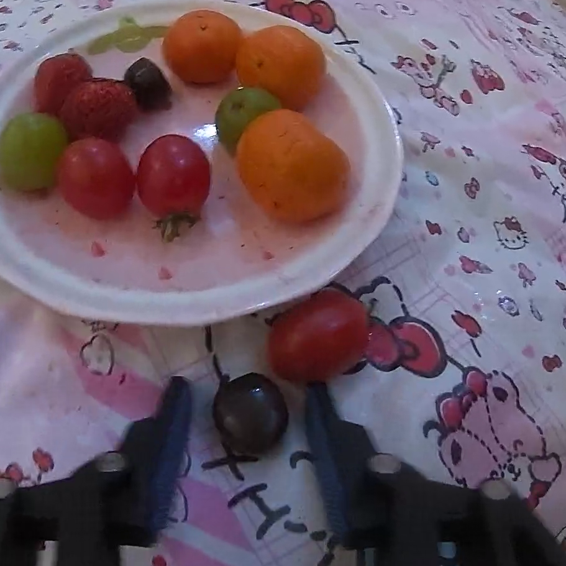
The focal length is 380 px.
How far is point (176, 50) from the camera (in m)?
0.16
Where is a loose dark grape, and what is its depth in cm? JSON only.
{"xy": [250, 420], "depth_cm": 11.2}
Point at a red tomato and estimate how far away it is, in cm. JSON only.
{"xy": [319, 343], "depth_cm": 11.7}
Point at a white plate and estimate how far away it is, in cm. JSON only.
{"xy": [182, 293], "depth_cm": 12.0}
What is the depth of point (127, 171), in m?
0.13
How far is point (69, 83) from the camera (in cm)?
14.3
